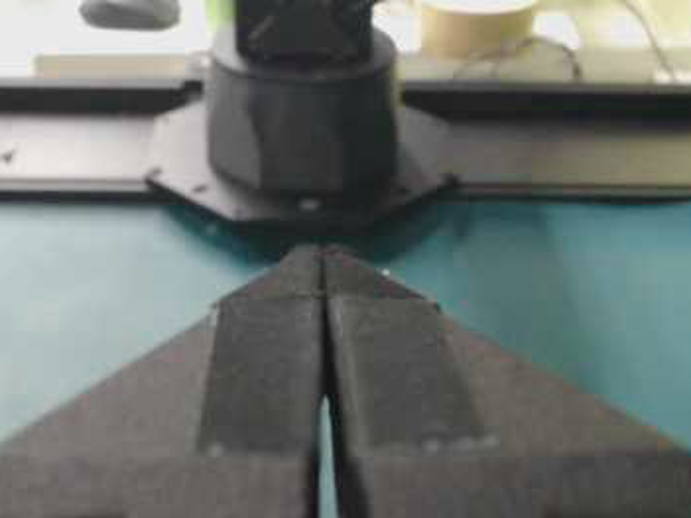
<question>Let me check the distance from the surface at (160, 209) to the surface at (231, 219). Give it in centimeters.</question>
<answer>It comes to 8.8 centimeters.</answer>
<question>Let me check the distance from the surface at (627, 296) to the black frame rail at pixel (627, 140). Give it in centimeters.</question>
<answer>It comes to 20.9 centimeters.</answer>
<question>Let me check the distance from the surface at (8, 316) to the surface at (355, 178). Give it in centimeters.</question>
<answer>It comes to 20.9 centimeters.</answer>
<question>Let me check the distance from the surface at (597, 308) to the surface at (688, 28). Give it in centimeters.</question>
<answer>It comes to 54.0 centimeters.</answer>
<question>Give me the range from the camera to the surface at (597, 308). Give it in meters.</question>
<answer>Maybe 0.681 meters.</answer>
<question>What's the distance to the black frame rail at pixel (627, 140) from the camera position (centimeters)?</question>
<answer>That's 87.3 centimeters.</answer>
